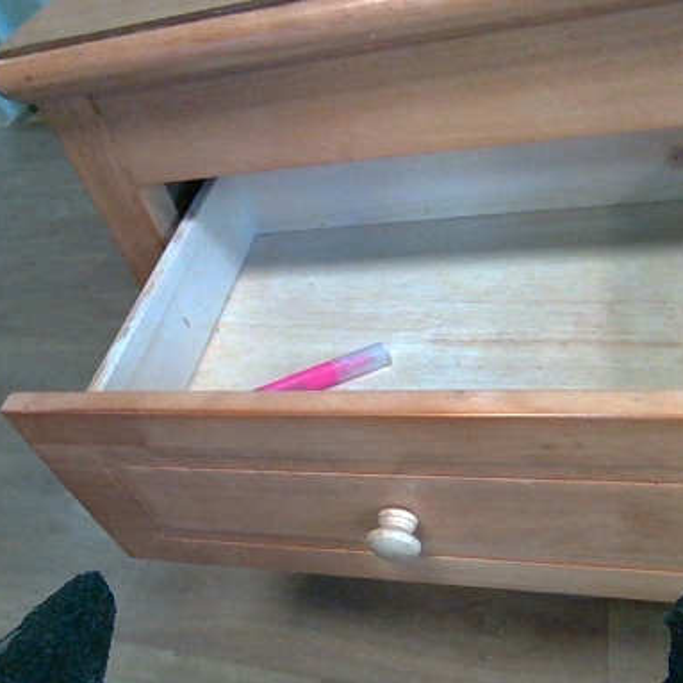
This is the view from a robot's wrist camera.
The side of the gripper that the single round knob at (396, 534) is on is the right.
Projected onto the approach axis, the distance from the fingertips to the single round knob at (396, 534) comes to 18 centimetres.
From the viewpoint of this photo, the marker at (325, 371) is 44 centimetres away.
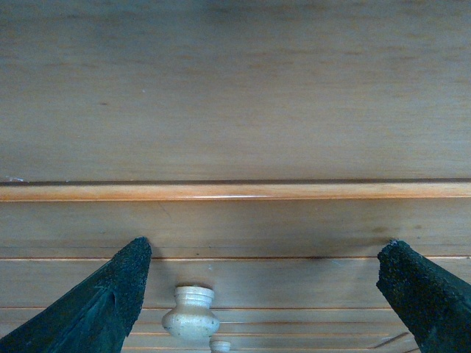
The side of the gripper that the pale knob at (192, 312) is on is the left.
From the viewpoint of this photo, the pale knob at (192, 312) is 13 centimetres away.
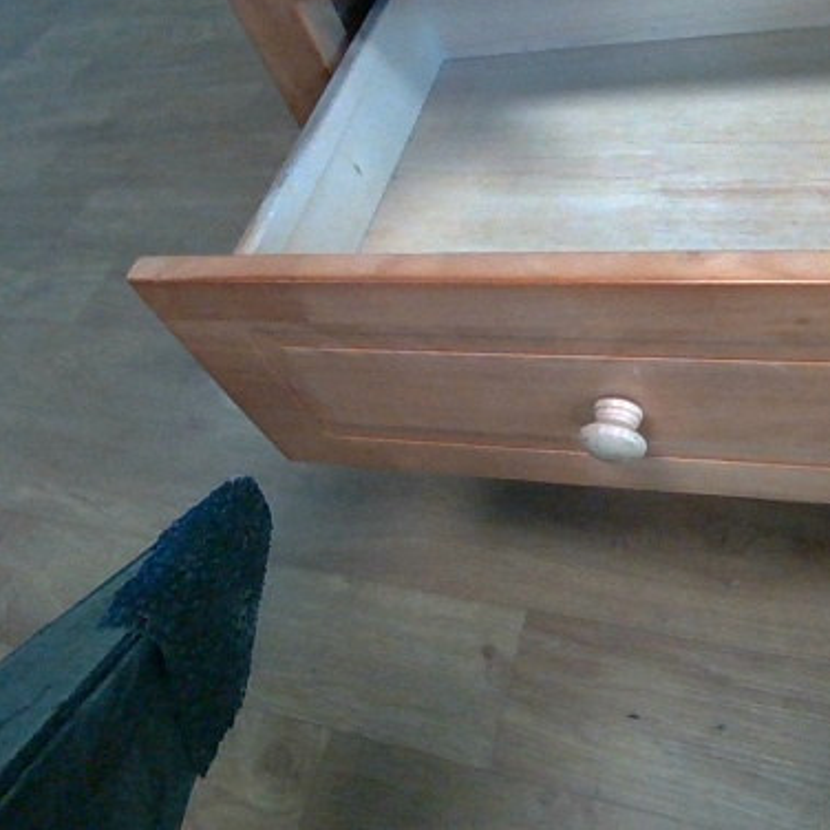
The side of the gripper that the drawer at (707, 168) is on is the right.
From the viewpoint of this photo, the drawer at (707, 168) is 45 centimetres away.
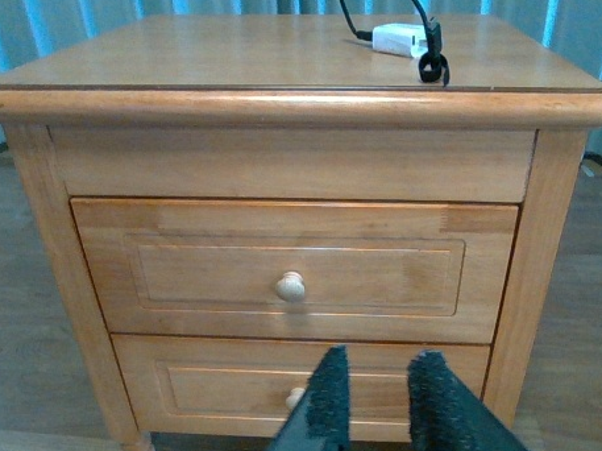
The side of the gripper that the drawer at (295, 268) is on is the left.
From the viewpoint of this photo, the drawer at (295, 268) is 46 centimetres away.
